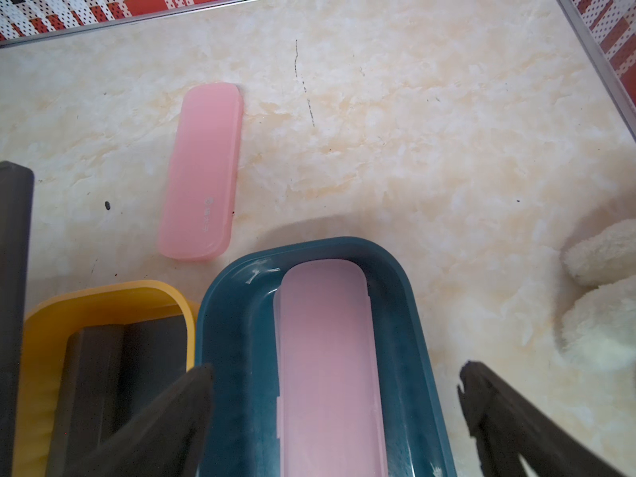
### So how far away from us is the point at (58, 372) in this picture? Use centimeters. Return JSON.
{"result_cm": 26.3}

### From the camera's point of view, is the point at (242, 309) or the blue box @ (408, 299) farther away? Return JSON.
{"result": "point at (242, 309)"}

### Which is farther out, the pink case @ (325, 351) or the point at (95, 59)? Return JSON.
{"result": "point at (95, 59)"}

